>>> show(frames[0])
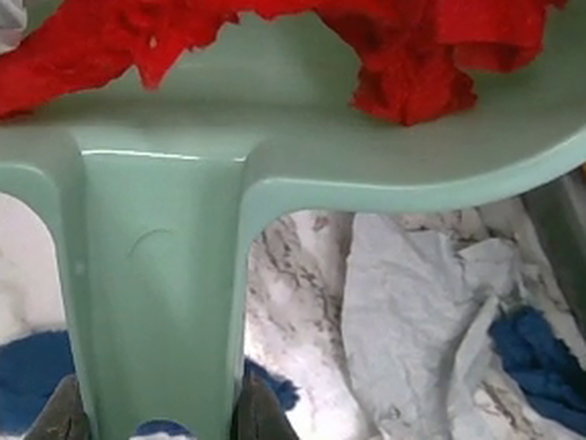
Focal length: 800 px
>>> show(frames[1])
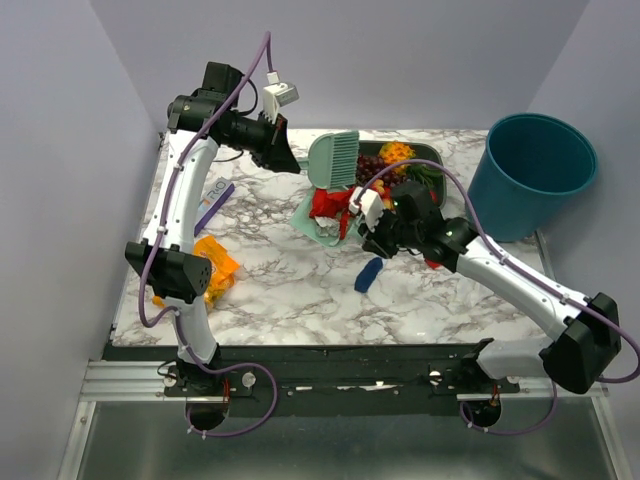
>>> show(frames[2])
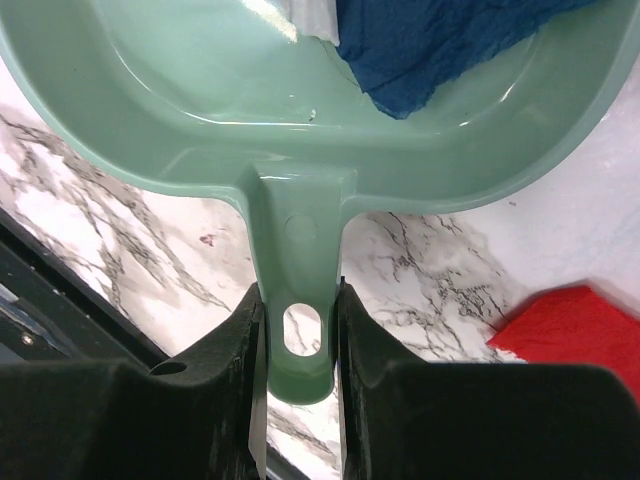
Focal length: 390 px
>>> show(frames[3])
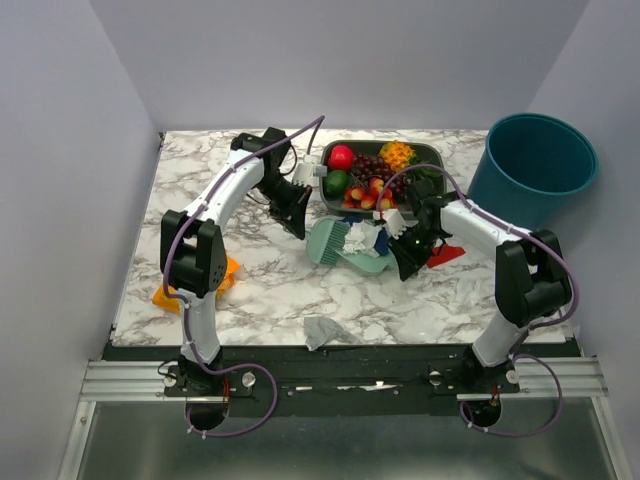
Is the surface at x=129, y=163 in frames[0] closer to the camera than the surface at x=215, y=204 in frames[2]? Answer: yep
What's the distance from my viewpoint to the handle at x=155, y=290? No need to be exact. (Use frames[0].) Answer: ~5 inches
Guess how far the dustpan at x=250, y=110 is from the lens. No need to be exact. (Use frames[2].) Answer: ~5 inches
